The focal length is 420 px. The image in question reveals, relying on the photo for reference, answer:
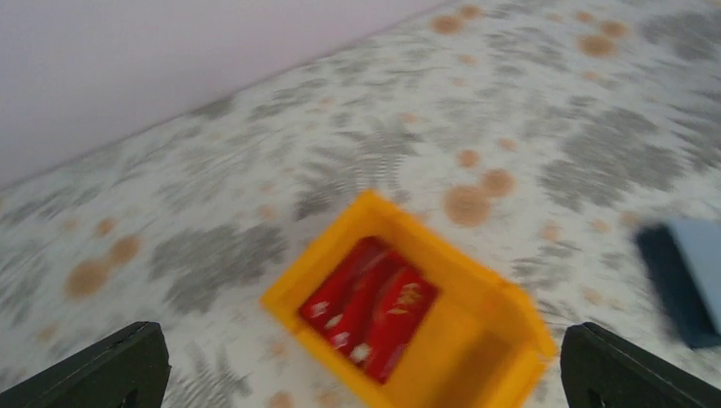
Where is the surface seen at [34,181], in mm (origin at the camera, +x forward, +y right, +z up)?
(454, -356, 25)

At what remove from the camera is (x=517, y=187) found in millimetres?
413

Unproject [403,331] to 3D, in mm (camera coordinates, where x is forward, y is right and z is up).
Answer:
(319, 32, -95)

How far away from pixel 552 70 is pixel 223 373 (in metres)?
0.47

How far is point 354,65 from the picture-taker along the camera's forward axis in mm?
511

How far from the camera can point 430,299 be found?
0.33 m

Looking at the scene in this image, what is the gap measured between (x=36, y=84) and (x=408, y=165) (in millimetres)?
363

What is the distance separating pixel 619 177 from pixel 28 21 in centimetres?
55.0

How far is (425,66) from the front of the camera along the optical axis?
1.646ft

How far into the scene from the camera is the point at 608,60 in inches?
19.24

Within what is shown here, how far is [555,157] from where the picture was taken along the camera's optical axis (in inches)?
16.83

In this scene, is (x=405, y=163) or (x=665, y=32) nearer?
(x=405, y=163)

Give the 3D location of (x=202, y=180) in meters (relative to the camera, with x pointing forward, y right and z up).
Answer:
(0.440, -0.166, 0.025)

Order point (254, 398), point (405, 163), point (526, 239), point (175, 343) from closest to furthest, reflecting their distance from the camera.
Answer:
1. point (254, 398)
2. point (175, 343)
3. point (526, 239)
4. point (405, 163)

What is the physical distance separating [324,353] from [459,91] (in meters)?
0.33

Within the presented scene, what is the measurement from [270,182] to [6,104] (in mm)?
255

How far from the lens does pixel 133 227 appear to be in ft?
1.37

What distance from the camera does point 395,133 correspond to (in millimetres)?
454

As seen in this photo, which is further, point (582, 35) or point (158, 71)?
point (582, 35)

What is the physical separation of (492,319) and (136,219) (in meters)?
0.35

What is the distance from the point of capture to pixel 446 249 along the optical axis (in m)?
0.31

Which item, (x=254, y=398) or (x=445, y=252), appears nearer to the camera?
(x=445, y=252)

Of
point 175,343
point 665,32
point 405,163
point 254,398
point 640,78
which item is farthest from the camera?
point 665,32
